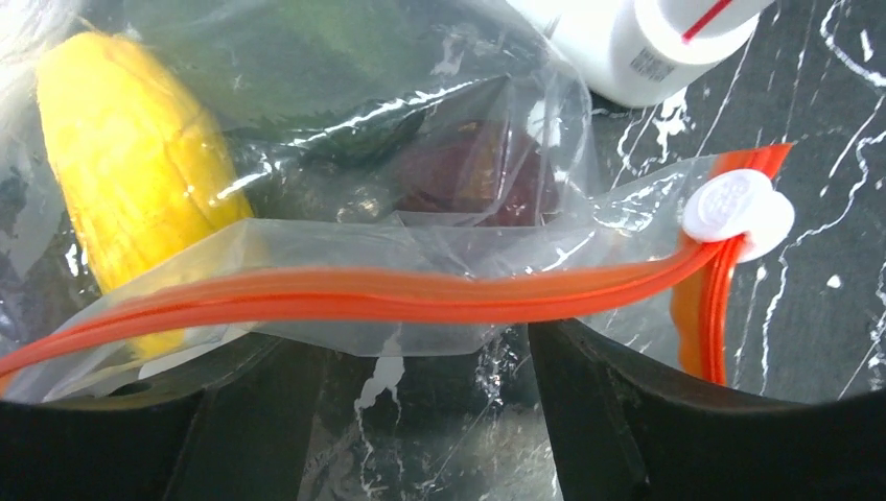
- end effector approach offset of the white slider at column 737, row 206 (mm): 11
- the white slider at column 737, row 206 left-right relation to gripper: right
